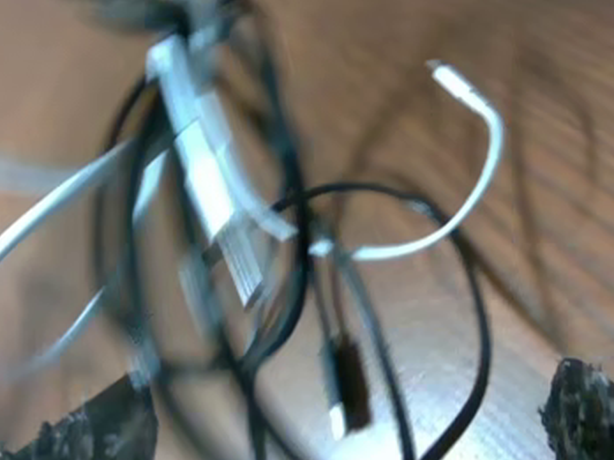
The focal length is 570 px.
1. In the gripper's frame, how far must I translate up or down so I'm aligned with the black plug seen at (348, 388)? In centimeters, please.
In the tool frame, the vertical correction needed to align with the black plug seen at (348, 388) is 11.5 centimeters down.
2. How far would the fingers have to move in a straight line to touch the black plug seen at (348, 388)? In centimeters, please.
The black plug seen at (348, 388) is 18.3 centimeters away.
